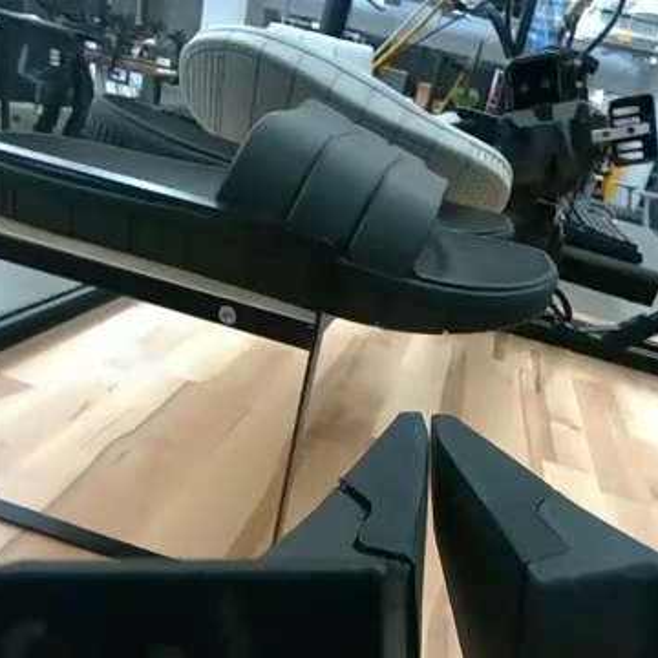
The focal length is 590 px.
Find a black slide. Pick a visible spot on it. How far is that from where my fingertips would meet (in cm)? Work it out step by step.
Where the fingertips would meet: at (429, 438), depth ≈ 11.0 cm
Black slide: at (309, 225), depth ≈ 21.5 cm
Forward = object depth − fingertip depth = 21.5 − 11.0 = 10.5 cm
Right of the fingertips ≈ -3.4 cm
Down from the fingertips ≈ -5.9 cm
Distance = √(forward² + right² + down²) = √(10.5² + (-3.4)² + (-5.9)²) = 12.5 cm
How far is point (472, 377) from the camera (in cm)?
52.1
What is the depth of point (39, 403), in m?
0.355
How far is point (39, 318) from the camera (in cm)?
42.7
